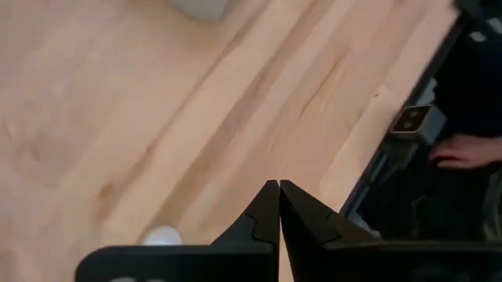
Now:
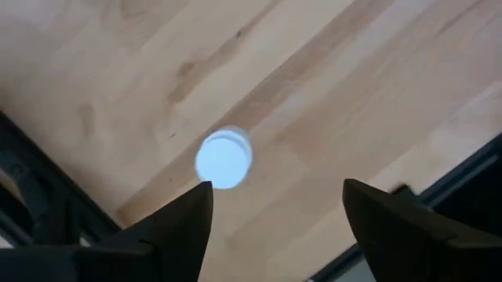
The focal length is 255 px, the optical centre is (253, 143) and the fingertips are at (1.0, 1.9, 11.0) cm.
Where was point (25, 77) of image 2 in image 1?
out of view
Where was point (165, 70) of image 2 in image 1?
[86, 196]
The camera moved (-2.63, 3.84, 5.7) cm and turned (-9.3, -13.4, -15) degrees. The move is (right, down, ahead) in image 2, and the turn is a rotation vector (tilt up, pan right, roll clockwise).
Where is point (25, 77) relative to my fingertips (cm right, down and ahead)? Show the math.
Match in image 1: out of view, so can't triangulate
Depth ≈ 23.3 cm
Right of the camera ≈ -21.1 cm
Down from the camera ≈ -6.2 cm
From the fingertips = (right, down, depth) - fingertips = (-21.1, -6.2, 23.3) - (1.0, 1.9, 11.0) = (-22.1, -8.1, 12.3) cm
If I closed now, would that point be between the fingertips? no
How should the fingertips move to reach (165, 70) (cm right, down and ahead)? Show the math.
Match in image 1: (86, 196)
Lens distortion: small
With the camera's turn undone = (86, 196) rotated by (9.3, 13.4, 15) degrees = (160, 118)
Shift in y = 118 - 70 = 48 px
Pixels from centre = 118 - 143 = -25 px
Depth = (focal length * move down - pixels from centre * move ahead) / shift = (255 * 3.84 - (-25) * 5.7) / 48 = (979.2 - (-142.5)) / 48 = 1121.7 / 48 = 23.4 cm
Right of the camera = (x - centre x) * depth / focal length = (165 - 253) * 23.4 / 255 = -8.1 cm
Down from the camera = (y - centre y) * depth / focal length = (70 - 143) * 23.4 / 255 = -6.7 cm
From the fingertips = (right, down, depth) - fingertips = (-8.1, -6.7, 23.4) - (1.0, 1.9, 11.0) = (-9.1, -8.6, 12.4) cm
If I closed now, would that point be between the fingertips? no
